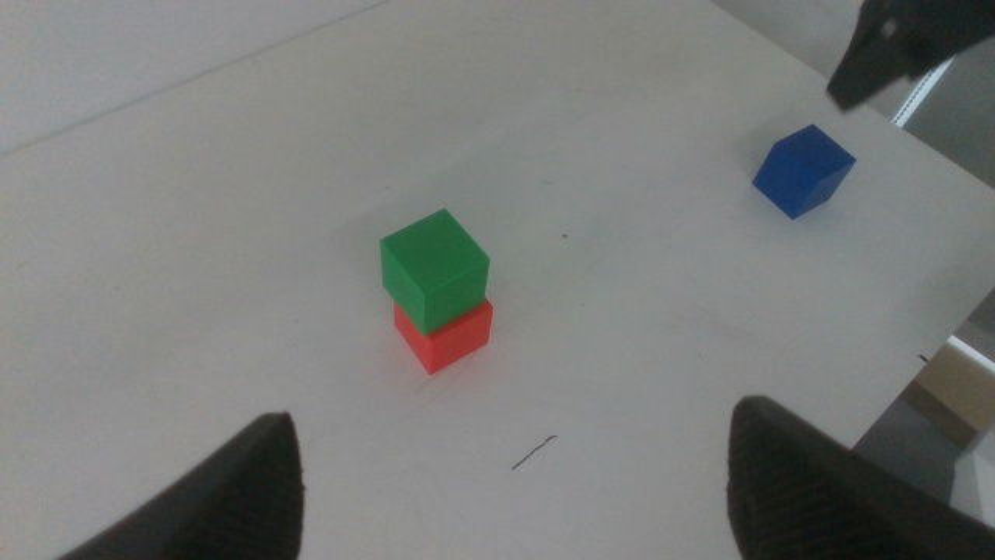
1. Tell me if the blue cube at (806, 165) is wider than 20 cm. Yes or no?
no
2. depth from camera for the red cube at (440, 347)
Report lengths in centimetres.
48.9
